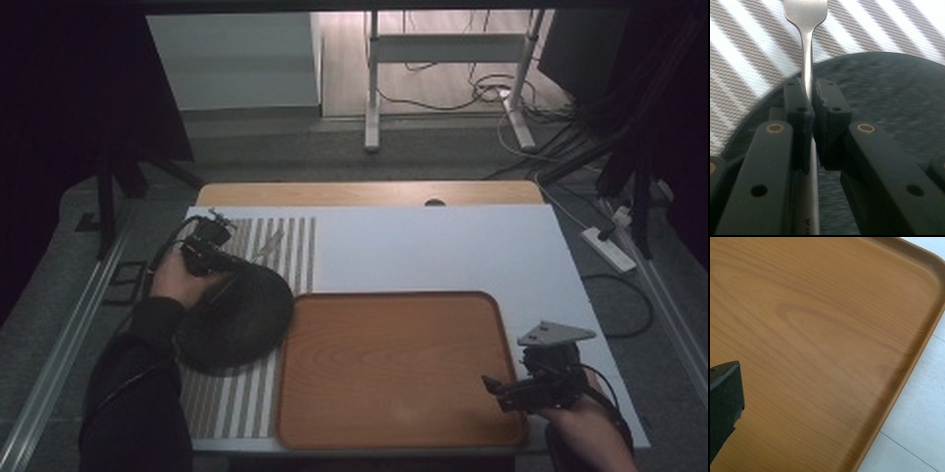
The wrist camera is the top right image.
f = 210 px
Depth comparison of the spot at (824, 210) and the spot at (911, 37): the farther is the spot at (911, 37).
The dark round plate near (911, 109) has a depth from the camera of 14 centimeters.
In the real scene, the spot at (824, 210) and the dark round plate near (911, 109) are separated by 8 centimeters, point to point.
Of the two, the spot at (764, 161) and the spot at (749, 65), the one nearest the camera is the spot at (764, 161).
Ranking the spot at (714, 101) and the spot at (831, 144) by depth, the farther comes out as the spot at (714, 101).
